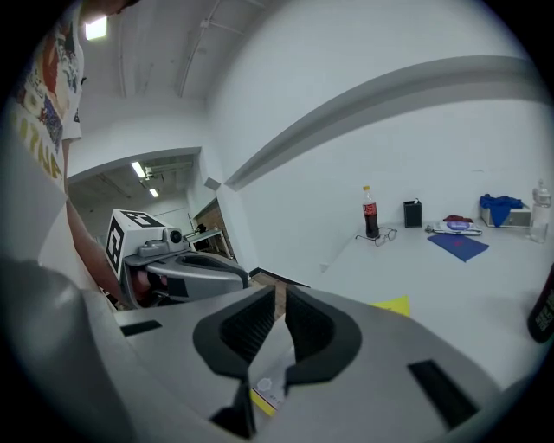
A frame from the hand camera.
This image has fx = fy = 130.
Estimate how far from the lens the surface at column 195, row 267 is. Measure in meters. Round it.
The depth is 0.11 meters.

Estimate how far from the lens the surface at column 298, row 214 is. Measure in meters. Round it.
The depth is 1.14 meters.

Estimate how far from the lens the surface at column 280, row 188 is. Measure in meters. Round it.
The depth is 1.21 meters.

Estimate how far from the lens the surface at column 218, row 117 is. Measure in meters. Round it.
The depth is 1.39 meters.

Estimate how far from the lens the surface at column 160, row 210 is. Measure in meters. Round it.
The depth is 4.69 meters.

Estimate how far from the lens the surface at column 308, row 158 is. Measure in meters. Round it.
The depth is 0.90 meters.

